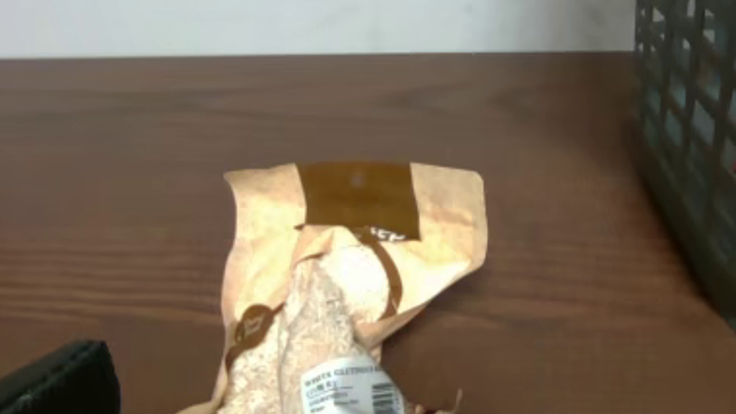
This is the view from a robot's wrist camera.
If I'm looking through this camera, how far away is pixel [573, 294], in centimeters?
33.9 cm.
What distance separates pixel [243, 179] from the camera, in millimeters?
363 mm.
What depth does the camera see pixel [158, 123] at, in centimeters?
53.0 cm.
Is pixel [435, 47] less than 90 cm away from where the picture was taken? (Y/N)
Y.
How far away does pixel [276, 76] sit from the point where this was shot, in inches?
23.1 in.
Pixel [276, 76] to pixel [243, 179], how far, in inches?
9.8 in.
